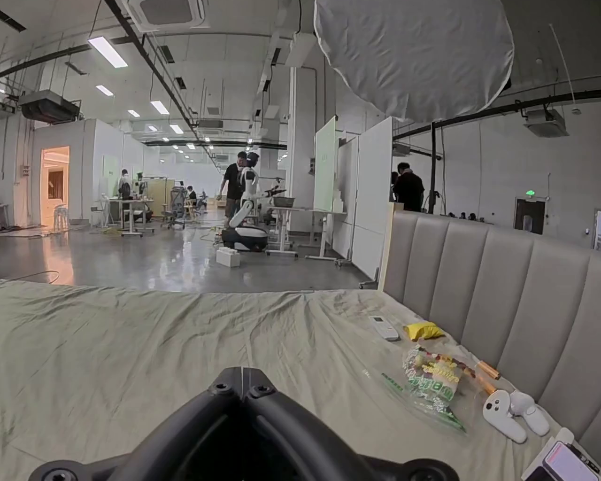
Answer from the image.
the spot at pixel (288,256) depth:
4.06m.
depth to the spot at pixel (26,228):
4.29m.
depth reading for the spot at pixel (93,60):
4.30m.
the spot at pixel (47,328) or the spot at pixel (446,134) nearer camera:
The spot at pixel (47,328).
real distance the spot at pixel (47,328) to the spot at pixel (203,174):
7.04m.
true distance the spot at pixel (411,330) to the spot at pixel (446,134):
8.53m.
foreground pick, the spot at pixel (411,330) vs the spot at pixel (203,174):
The spot at pixel (411,330).
